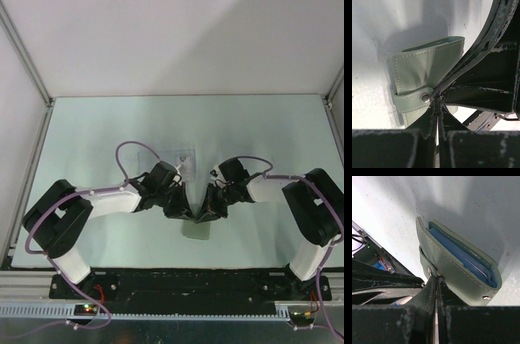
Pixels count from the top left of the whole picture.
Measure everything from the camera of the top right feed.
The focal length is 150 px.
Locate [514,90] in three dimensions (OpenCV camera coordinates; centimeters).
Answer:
(6.4, 0.5, 12.1)

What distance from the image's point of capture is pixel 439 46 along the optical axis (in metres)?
0.141

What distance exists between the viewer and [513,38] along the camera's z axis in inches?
4.18

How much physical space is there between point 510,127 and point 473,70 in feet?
1.732

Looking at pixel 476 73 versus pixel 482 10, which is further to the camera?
pixel 482 10

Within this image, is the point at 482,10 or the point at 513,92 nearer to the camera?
the point at 513,92

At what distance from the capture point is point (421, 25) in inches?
5.44

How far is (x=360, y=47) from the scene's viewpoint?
0.369 ft

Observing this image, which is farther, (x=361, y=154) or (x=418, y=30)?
(x=418, y=30)

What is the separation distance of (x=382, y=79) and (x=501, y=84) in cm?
10.6

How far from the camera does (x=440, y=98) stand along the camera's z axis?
0.154 m

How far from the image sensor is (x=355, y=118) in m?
0.136

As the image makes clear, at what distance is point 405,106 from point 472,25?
0.125 m

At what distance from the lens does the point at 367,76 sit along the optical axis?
0.413 ft

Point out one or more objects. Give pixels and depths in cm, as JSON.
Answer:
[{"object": "snap strap", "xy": [410, 99], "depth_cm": 14.8}]

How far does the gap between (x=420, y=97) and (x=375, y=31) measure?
0.072 meters

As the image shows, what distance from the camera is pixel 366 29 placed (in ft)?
0.360

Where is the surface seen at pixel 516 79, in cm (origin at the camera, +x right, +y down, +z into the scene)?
(6.3, -0.3, 11.6)
